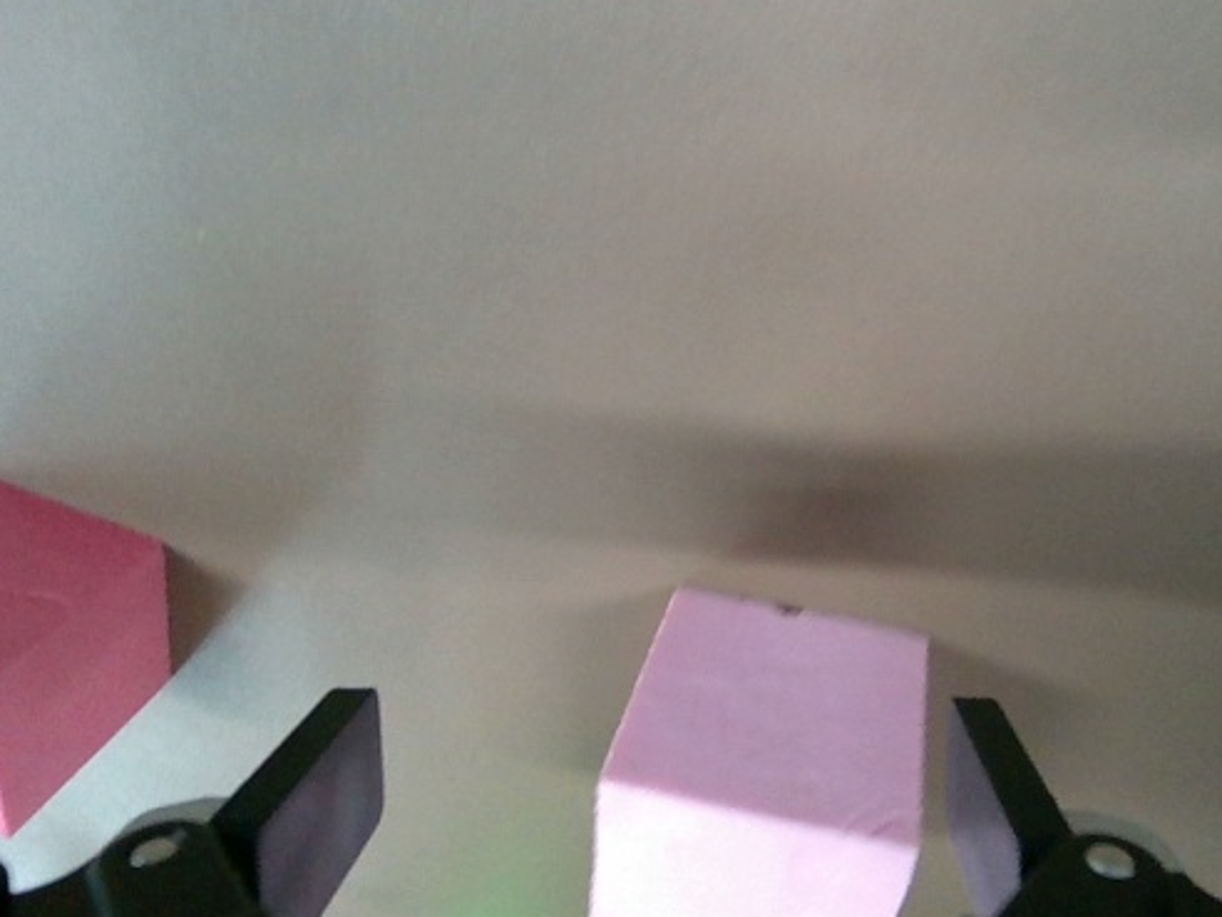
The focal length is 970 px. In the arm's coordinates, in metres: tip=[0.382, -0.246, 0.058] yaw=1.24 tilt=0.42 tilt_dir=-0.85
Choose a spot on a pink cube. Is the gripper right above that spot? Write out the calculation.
Pink cube: at (768, 793)
Where the gripper would land: (740, 530)
Offset right in the picture: about 0.016 m
Offset up in the picture: about -0.023 m
Picture right, in the arm's axes = (cos(yaw), sin(yaw)) = (cos(1.24), sin(1.24)) = (0.325, 0.946)
Picture up, in the arm's axes = (-sin(yaw), cos(yaw)) = (-0.946, 0.325)
Move = offset right * picture right + offset up * picture up = 0.016 * (0.325, 0.946) + (-0.023) * (-0.946, 0.325) = (0.027, 0.008) m
Target = tip + move = (0.382, -0.246) + (0.027, 0.008) = (0.409, -0.238) m
Length of the move = sqrt(0.027^2 + 0.008^2) = 0.028 m
Lined up (within 0.02 m)? 0.028 >= 0.02, so no
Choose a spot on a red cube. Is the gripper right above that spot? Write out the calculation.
Red cube: at (33, 629)
Where the gripper would land: (740, 530)
Offset right in the picture: about -0.171 m
Offset up in the picture: about -0.028 m
Picture right, in the arm's axes = (cos(yaw), sin(yaw)) = (cos(1.24), sin(1.24)) = (0.325, 0.946)
Picture up, in the arm's axes = (-sin(yaw), cos(yaw)) = (-0.946, 0.325)
Move = offset right * picture right + offset up * picture up = -0.171 * (0.325, 0.946) + (-0.028) * (-0.946, 0.325) = (-0.029, -0.171) m
Target = tip + move = (0.382, -0.246) + (-0.029, -0.171) = (0.353, -0.417) m
Length of the move = sqrt((-0.029)^2 + (-0.171)^2) = 0.173 m
Lined up (within 0.02 m)? 0.173 >= 0.02, so no
